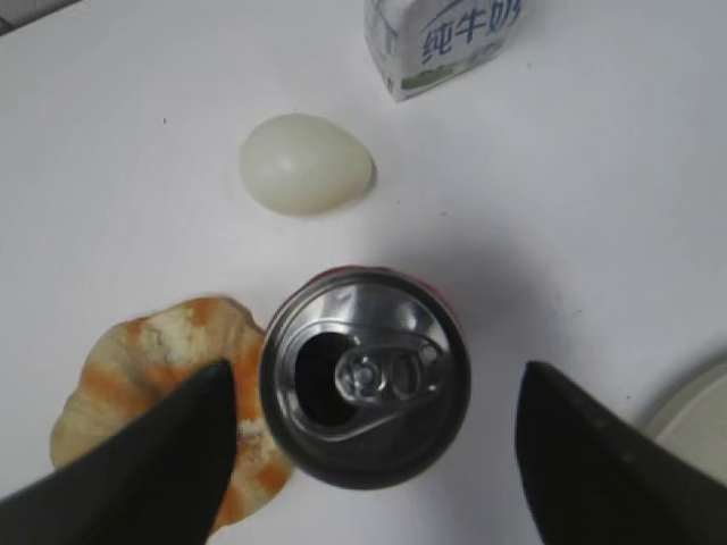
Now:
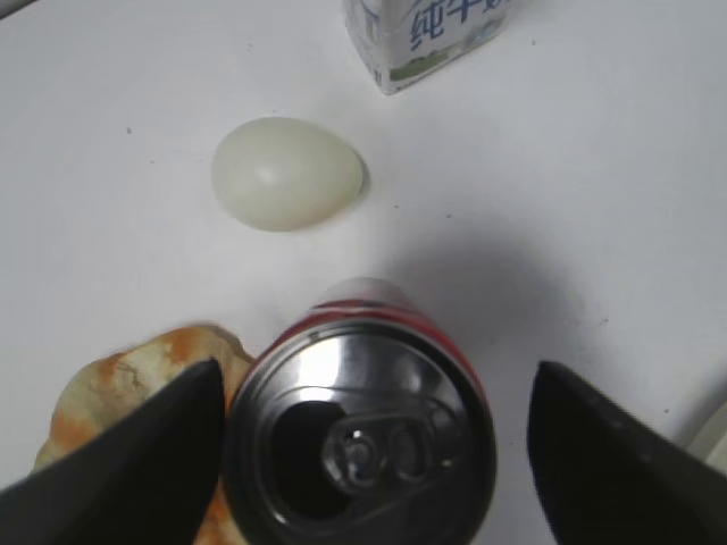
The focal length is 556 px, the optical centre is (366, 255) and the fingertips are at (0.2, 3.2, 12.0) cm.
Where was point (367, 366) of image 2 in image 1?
[375, 308]
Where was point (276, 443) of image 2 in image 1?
[299, 368]
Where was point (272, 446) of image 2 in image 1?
[295, 369]
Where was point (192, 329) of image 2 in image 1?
[211, 299]
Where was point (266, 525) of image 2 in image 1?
[289, 431]
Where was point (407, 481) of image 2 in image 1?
[401, 398]
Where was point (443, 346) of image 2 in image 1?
[436, 297]
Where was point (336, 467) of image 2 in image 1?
[346, 384]
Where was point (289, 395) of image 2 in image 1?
[312, 327]
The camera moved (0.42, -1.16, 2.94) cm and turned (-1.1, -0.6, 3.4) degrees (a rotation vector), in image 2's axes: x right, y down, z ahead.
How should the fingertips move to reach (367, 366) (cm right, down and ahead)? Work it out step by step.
Match in image 1: (375, 308)
Lens distortion: small
Without the rotation = (375, 308) rotated by (1.1, 0.6, -3.4) degrees = (384, 296)
Disparity in y = 296 - 366 = -70 px
Pixels from centre = 296 - 255 = 41 px
Depth = (focal length · move down - pixels from centre · move ahead) / disparity = (556 · (-1.16) - 41 · 2.94) / (-70) = (-644.96 - 120.54) / (-70) = -765.5 / (-70) = 10.9 cm
Right of the camera = (x - centre x) · depth / focal length = (367 - 366) · 10.9 / 556 = 0.0 cm
Down from the camera = (y - centre y) · depth / focal length = (366 - 255) · 10.9 / 556 = 2.2 cm
Offset = (right, down, depth) - fingertips = (0.0, 2.2, 10.9) - (0.2, 3.2, 12.0) = (-0.2, -1.0, -1.1) cm
Between the fingers? maybe
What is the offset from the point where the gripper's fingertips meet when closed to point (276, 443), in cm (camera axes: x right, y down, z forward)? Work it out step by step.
Match in image 1: (299, 368)
Lens distortion: small
Without the rotation = (299, 368) rotated by (1.1, 0.6, -3.4) degrees = (312, 360)
Disparity in y = 360 - 443 = -83 px
Pixels from centre = 360 - 255 = 105 px
Depth = (focal length · move down - pixels from centre · move ahead) / disparity = (556 · (-1.16) - 105 · 2.94) / (-83) = (-644.96 - 308.7) / (-83) = -953.66 / (-83) = 11.5 cm
Right of the camera = (x - centre x) · depth / focal length = (276 - 366) · 11.5 / 556 = -1.9 cm
Down from the camera = (y - centre y) · depth / focal length = (443 - 255) · 11.5 / 556 = 3.9 cm
Offset = (right, down, depth) - fingertips = (-1.9, 3.9, 11.5) - (0.2, 3.2, 12.0) = (-2.1, 0.7, -0.5) cm
Between the fingers? maybe
